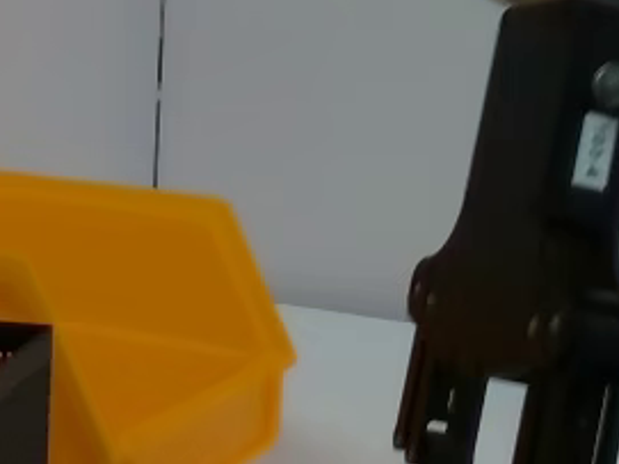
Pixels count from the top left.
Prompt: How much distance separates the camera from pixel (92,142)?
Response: around 88 centimetres

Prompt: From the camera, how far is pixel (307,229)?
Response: around 91 centimetres

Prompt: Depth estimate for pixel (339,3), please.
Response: around 87 centimetres

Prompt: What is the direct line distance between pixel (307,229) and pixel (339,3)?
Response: around 15 centimetres

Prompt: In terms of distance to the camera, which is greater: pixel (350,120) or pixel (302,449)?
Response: pixel (350,120)

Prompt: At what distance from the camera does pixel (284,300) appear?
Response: around 92 centimetres

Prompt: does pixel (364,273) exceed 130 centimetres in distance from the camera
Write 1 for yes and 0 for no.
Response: 0

